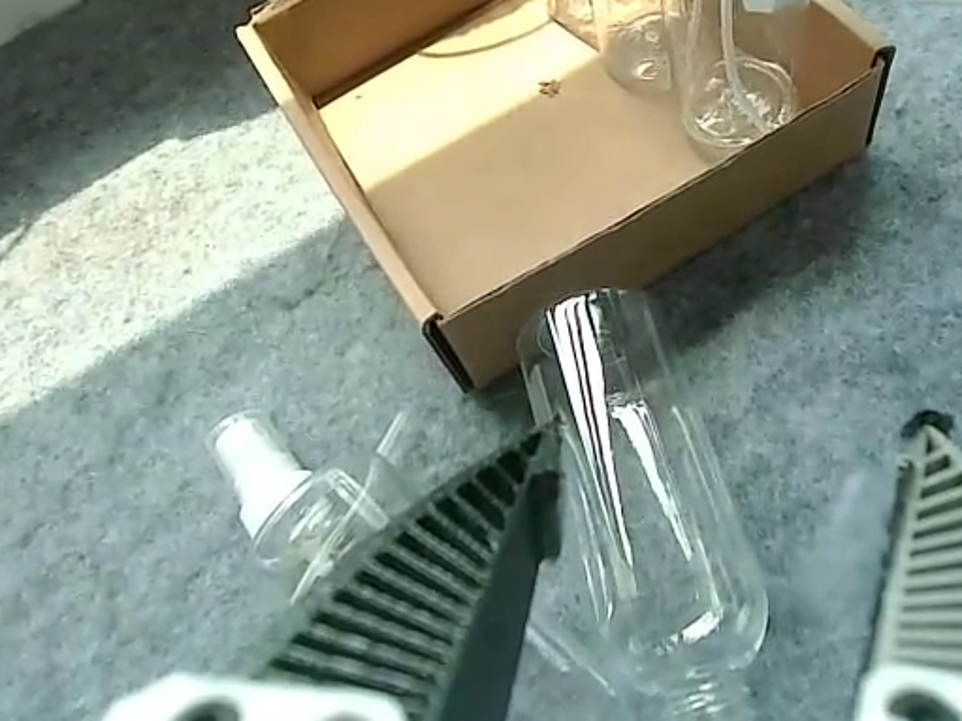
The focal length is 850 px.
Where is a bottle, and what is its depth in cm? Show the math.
Location: (678, 597)
Edge pixels: (587, 546), (731, 506)
Span in pixels = sqrt((731 - 587)**2 + (546 - 506)**2) = 149 px
Actual span ~ 3.9 cm
Distance = focal length * actual span / span in pixels = 850 * 3.9 / 149 = 22.2 cm
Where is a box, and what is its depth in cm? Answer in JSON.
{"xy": [505, 179], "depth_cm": 28.6}
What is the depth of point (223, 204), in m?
0.30
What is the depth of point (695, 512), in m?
0.22
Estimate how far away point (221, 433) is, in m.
0.26
